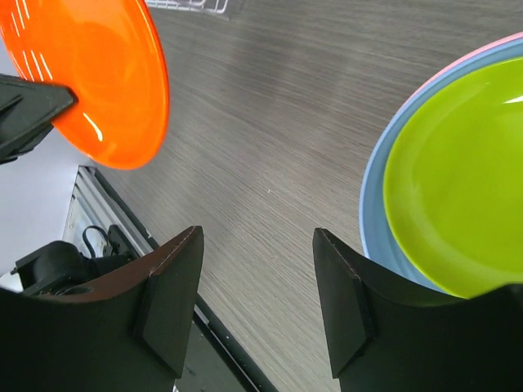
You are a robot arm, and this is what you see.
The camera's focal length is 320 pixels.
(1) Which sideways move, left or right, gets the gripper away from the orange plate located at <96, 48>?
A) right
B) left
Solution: A
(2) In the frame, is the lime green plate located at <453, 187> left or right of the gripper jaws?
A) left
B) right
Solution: B
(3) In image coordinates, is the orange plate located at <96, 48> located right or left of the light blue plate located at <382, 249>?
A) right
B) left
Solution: B
